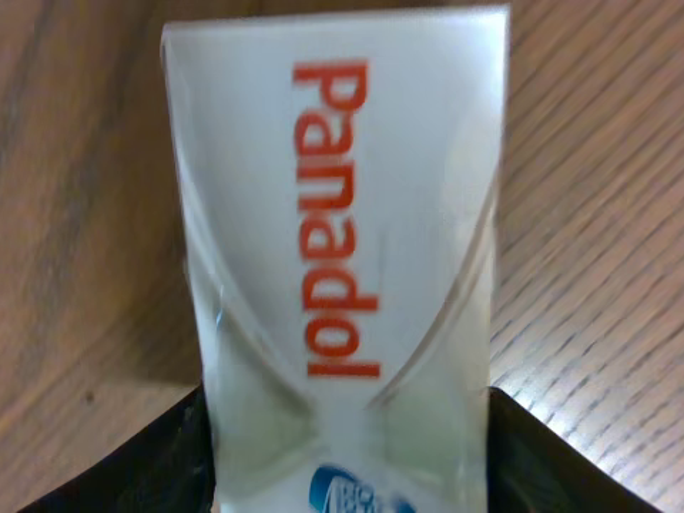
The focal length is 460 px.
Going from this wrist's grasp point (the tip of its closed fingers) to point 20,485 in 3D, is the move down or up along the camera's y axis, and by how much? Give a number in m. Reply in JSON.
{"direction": "down", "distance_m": 0.022}

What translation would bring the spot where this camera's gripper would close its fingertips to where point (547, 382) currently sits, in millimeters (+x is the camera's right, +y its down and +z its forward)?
(45, -6, 8)

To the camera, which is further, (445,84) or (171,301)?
(171,301)

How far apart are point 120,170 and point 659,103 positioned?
11.1 cm

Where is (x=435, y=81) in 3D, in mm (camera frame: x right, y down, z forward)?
(13, -24, 64)

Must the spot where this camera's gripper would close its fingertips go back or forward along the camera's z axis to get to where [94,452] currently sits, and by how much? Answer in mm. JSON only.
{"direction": "forward", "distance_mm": 17}

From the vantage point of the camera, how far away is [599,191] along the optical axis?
3.70 inches

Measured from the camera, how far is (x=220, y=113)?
68 millimetres

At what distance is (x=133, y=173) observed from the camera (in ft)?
0.322

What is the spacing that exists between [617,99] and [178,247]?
0.313ft

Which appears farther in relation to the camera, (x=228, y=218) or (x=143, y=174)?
(x=143, y=174)

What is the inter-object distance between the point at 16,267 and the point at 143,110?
4.6 cm

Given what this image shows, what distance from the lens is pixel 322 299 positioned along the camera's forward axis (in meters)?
0.071

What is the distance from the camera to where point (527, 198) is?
0.312 feet

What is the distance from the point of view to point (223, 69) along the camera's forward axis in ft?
0.218

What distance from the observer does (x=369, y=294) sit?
0.230 ft

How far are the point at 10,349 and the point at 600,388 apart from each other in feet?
0.445

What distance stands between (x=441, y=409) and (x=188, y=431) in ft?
0.136

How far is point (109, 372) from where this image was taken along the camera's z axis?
10.8 cm

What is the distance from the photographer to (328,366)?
0.073 m

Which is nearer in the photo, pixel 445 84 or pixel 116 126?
pixel 445 84

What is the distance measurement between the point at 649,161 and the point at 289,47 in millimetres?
76

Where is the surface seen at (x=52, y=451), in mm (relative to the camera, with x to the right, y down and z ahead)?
(-71, 47, 113)

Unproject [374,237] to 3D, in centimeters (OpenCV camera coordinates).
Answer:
(0.5, -0.3, 6.9)

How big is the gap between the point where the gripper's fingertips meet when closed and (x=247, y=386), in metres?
0.028
